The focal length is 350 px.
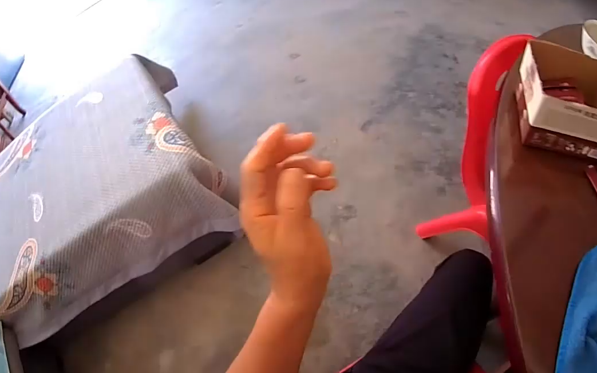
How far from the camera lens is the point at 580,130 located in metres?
0.381

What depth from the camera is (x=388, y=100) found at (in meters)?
1.341

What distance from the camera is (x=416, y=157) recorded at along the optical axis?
1.169m

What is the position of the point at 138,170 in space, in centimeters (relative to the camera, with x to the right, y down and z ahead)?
(-41.7, -4.2, 84.7)

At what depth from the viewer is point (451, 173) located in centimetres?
111.4

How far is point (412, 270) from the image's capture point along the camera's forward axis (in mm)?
943

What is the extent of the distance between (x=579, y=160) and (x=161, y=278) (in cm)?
123.5

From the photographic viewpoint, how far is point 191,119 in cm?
142.9

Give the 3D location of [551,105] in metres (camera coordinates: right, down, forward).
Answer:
(0.348, -0.108, 0.376)

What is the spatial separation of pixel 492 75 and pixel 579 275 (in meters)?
0.412

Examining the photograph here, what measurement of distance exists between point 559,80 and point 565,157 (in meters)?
0.128

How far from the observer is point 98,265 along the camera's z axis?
0.864 metres

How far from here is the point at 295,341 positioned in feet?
0.959

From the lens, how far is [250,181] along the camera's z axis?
0.258m

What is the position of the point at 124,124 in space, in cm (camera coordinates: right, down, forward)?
(-52.6, -18.7, 95.6)
